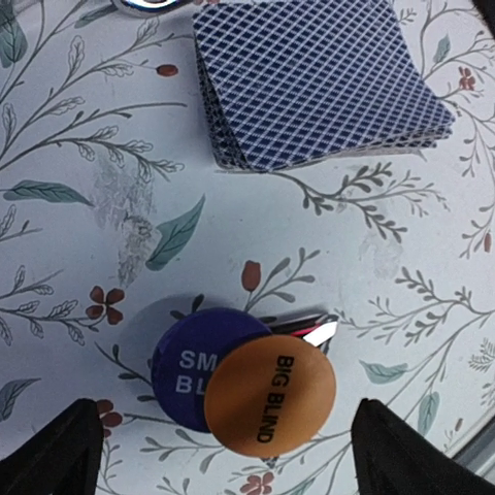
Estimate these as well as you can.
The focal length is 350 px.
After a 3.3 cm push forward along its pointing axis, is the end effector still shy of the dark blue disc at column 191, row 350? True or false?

False.

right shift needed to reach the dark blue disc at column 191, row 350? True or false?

False.

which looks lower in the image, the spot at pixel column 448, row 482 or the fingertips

The spot at pixel column 448, row 482.

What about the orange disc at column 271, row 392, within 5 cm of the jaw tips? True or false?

True.

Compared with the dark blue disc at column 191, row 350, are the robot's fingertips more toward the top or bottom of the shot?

Bottom.

